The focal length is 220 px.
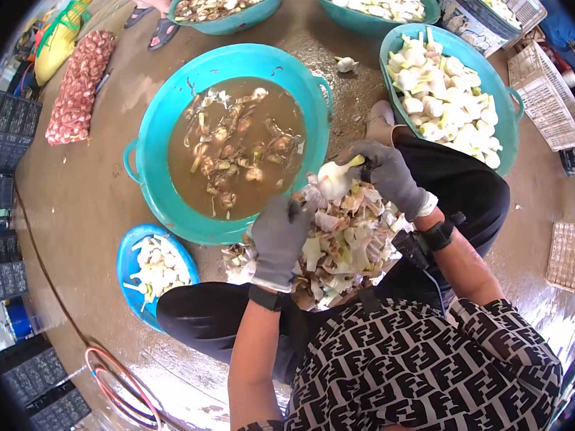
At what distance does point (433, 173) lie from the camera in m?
0.343

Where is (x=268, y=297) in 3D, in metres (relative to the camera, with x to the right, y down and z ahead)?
(-0.026, 0.109, 0.281)

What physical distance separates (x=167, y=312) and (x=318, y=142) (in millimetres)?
478

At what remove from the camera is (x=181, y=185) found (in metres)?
0.617

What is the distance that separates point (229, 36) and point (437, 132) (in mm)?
915

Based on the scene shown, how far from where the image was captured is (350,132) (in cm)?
63.3

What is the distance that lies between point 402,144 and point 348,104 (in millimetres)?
274

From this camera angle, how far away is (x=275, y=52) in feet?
1.582

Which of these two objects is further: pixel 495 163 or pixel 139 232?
pixel 139 232

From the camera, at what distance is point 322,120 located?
463mm

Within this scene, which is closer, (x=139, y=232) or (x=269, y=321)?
(x=269, y=321)

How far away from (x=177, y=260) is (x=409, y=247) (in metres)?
0.674

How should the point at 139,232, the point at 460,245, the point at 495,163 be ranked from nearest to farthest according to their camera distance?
the point at 460,245 < the point at 495,163 < the point at 139,232

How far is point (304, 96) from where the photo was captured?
1.665ft

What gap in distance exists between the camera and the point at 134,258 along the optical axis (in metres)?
0.671

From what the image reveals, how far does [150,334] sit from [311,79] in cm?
116.9

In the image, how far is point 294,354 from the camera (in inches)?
13.35

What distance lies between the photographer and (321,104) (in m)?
0.458

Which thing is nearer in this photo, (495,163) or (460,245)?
(460,245)

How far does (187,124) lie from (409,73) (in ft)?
2.167

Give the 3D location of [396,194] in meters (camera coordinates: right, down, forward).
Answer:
(0.139, -0.027, 0.258)

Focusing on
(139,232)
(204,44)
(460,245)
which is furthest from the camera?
(204,44)

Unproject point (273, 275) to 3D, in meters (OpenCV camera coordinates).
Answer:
(-0.020, 0.082, 0.297)
